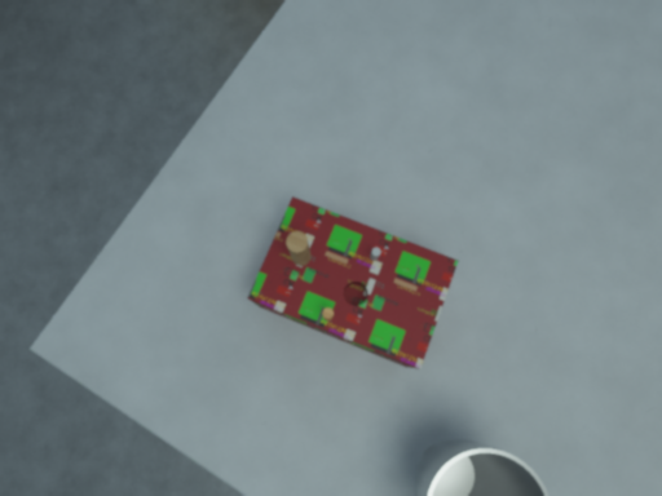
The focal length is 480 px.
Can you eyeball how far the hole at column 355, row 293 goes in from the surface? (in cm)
1.6
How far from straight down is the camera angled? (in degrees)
13
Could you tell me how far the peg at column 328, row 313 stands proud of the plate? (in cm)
2.4
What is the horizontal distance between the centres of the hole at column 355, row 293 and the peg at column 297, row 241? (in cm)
5.3
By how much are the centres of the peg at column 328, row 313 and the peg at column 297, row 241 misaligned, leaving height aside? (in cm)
5.2
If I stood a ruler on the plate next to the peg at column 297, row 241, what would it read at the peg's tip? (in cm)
5.1
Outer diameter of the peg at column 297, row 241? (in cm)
1.5
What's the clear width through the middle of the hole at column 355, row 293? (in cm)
2.0
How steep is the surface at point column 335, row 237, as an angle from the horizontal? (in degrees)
0
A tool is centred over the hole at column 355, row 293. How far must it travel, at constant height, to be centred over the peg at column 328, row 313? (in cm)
2.8
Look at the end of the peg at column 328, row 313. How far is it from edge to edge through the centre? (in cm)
0.8
